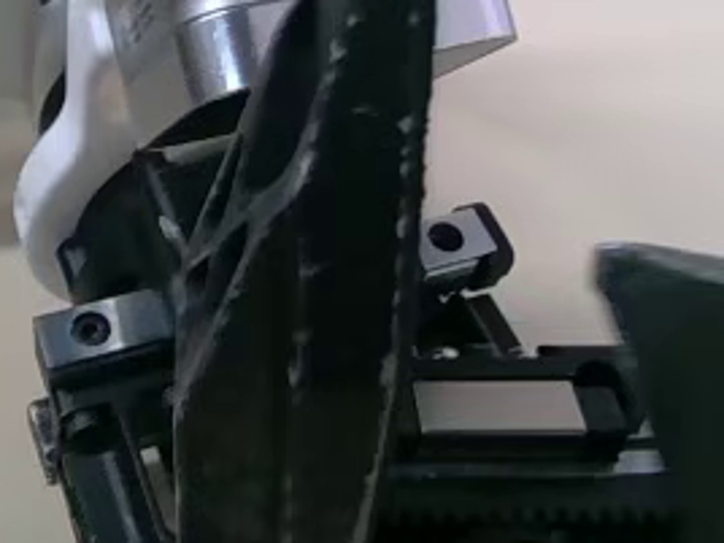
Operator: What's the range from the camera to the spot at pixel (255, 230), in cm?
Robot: approximately 7.5cm
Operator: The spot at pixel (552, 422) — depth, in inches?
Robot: approximately 4.7in
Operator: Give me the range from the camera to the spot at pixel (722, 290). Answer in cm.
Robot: approximately 9.0cm
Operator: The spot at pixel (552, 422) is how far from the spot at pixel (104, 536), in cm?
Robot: approximately 6.0cm
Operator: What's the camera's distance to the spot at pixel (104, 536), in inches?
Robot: approximately 5.5in
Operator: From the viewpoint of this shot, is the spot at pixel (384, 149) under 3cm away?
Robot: no
